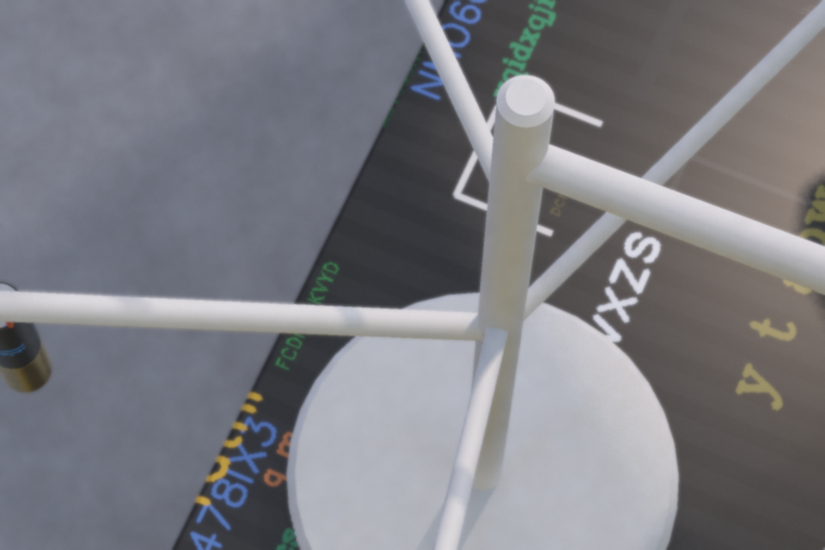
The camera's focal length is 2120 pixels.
From the surface at x=810, y=247 to the battery @ x=22, y=354 it is 23cm.
Seen from the camera, of the battery @ x=22, y=354 and the surface at x=428, y=531 the further one is the surface at x=428, y=531.
Out of the surface at x=810, y=247 and the surface at x=760, y=186, closest to the camera is the surface at x=810, y=247.
The range from the camera to the surface at x=68, y=347 is 160cm.
Of the surface at x=715, y=424 and the surface at x=204, y=201, the one farther from the camera is the surface at x=204, y=201.
